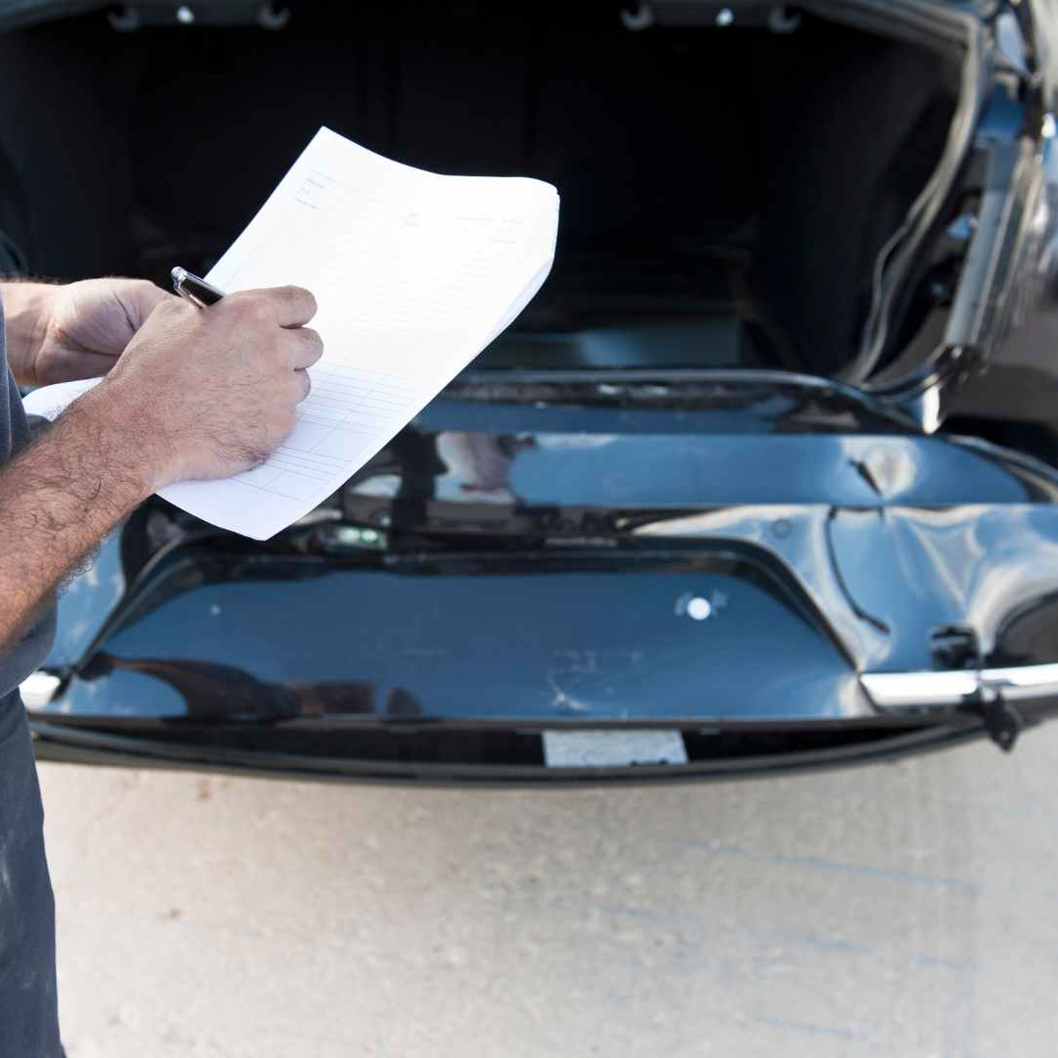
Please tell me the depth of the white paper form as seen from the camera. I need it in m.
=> 1.098
